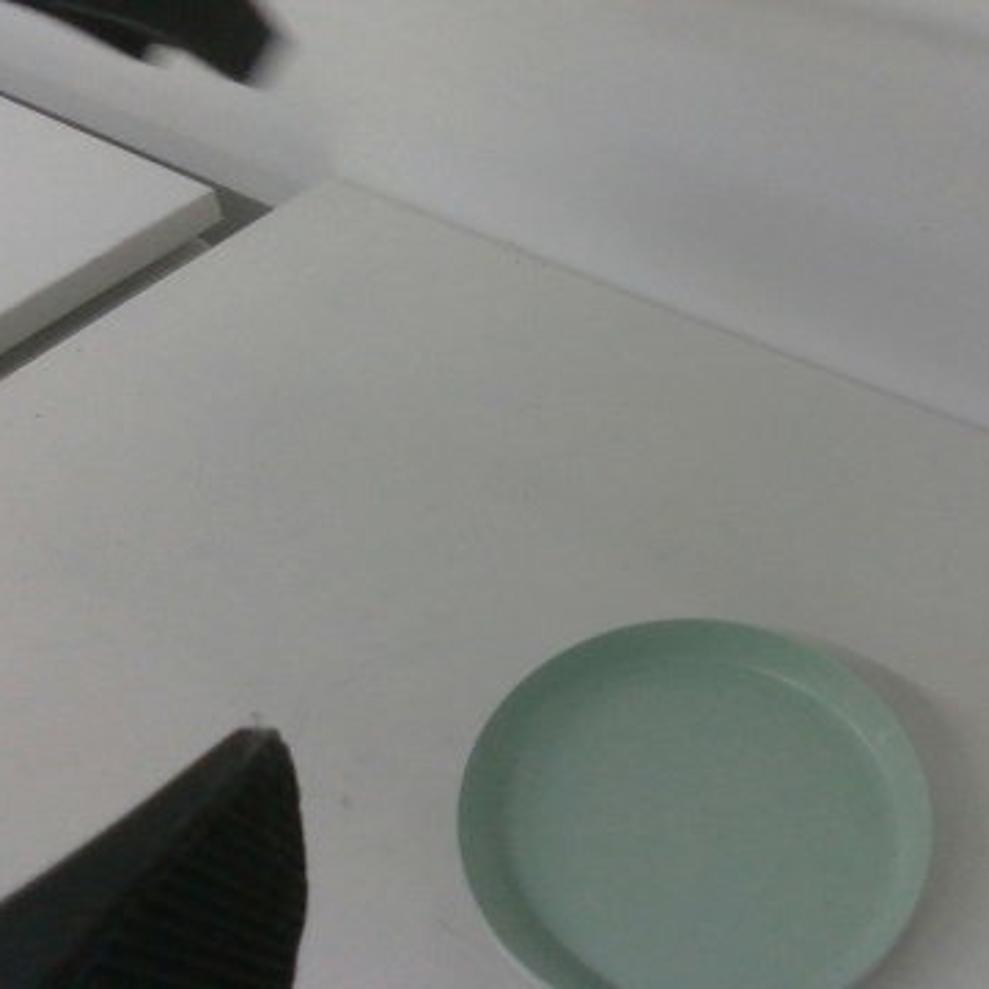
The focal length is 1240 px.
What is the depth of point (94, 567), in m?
0.627
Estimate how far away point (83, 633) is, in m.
0.598
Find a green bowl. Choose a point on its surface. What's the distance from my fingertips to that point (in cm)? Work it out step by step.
Where the fingertips would meet: pixel (676, 823), depth ≈ 11.9 cm
Green bowl: pixel (696, 811), depth ≈ 51.5 cm
Ahead = object depth − fingertip depth = 51.5 − 11.9 = 39.6 cm
Right of the fingertips ≈ 3.0 cm
Down from the fingertips ≈ 10.1 cm
Total distance = √(ahead² + right² + down²) = √(39.6² + 3.0² + 10.1²) = 41.0 cm
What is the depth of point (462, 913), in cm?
49.1
